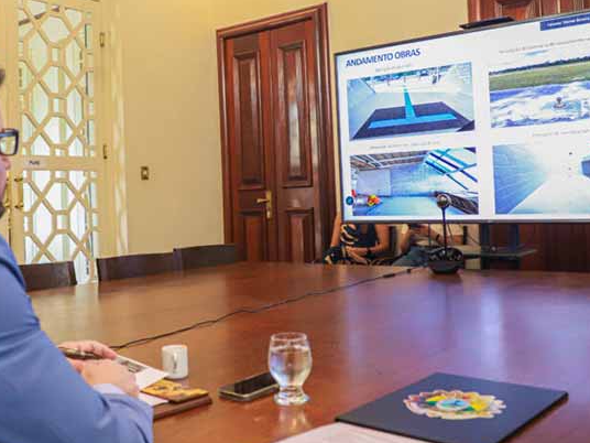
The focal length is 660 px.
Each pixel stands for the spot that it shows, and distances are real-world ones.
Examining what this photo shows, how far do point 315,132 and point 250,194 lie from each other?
804mm

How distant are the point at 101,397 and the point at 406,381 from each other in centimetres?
50

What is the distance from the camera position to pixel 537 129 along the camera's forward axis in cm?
285

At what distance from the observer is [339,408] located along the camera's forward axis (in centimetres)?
95

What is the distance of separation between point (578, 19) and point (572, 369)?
6.97 feet

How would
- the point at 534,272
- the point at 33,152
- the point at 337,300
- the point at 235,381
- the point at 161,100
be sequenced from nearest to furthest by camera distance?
the point at 235,381 → the point at 337,300 → the point at 534,272 → the point at 33,152 → the point at 161,100

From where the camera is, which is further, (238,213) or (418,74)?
(238,213)

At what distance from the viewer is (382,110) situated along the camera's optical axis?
317 cm

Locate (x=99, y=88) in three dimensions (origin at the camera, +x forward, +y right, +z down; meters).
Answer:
(4.69, -1.42, -0.96)

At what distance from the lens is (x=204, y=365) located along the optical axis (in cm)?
119

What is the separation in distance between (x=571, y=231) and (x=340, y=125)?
1.67 m

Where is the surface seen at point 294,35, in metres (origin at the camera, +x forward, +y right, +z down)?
(5.04, -0.01, -1.42)

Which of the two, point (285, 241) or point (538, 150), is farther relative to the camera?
point (285, 241)

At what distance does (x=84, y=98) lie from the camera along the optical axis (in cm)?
457

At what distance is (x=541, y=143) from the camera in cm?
285

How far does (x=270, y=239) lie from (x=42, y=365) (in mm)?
4524

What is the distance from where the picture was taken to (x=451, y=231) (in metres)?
4.26

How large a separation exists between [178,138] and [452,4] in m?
2.23

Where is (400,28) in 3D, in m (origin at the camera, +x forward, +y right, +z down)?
(4.53, 0.70, -1.31)

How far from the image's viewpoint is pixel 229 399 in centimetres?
100

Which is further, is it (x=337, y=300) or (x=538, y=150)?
(x=538, y=150)

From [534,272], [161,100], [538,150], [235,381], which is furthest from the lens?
[161,100]

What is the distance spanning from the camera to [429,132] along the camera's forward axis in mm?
3048
